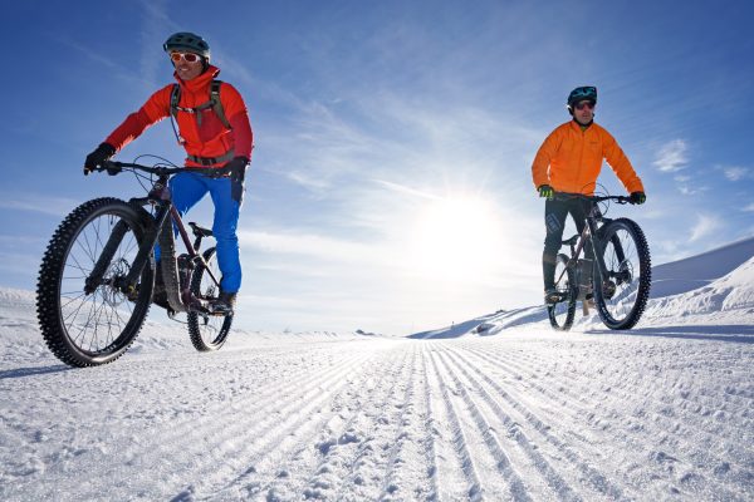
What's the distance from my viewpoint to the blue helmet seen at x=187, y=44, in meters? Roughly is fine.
approx. 2.82 meters
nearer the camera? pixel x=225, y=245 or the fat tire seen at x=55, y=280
the fat tire seen at x=55, y=280
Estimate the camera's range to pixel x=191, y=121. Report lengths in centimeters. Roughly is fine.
approx. 298 centimeters
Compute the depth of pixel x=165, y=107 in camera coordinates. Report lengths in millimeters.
approx. 2953 millimeters
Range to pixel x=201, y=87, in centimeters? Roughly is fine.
approx. 293 centimeters
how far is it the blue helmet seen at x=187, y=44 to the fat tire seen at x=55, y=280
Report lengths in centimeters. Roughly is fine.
approx. 156 centimeters
